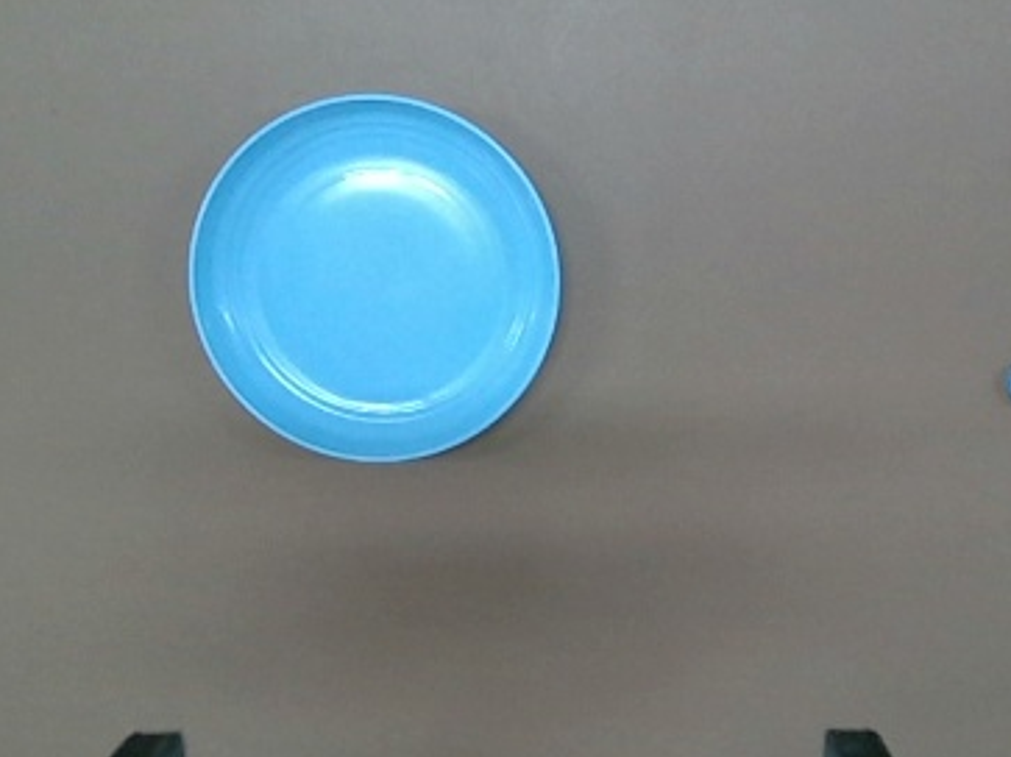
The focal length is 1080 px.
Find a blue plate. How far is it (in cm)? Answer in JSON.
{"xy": [374, 243], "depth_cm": 59.3}
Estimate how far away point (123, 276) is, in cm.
59.8
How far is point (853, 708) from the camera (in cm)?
65.2
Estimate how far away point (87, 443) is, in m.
0.613
